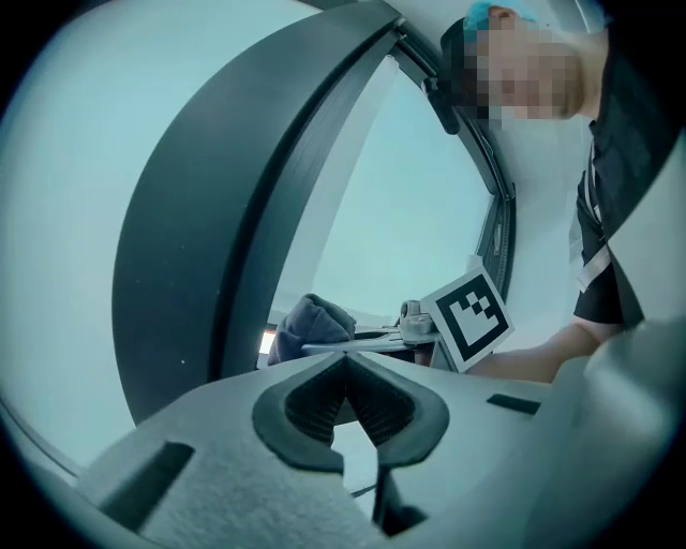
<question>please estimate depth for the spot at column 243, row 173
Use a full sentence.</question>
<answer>Relative to the camera, the spot at column 243, row 173 sits at a depth of 8.0 cm.</answer>
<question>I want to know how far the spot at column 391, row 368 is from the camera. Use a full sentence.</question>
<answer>The distance from the camera to the spot at column 391, row 368 comes out to 7.9 cm.</answer>
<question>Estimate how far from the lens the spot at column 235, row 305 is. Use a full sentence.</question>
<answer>The z-distance from the camera to the spot at column 235, row 305 is 11.0 cm.</answer>
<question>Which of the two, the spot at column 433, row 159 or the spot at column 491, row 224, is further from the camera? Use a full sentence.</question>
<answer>Out of the spot at column 433, row 159 and the spot at column 491, row 224, the one further from the camera is the spot at column 491, row 224.</answer>
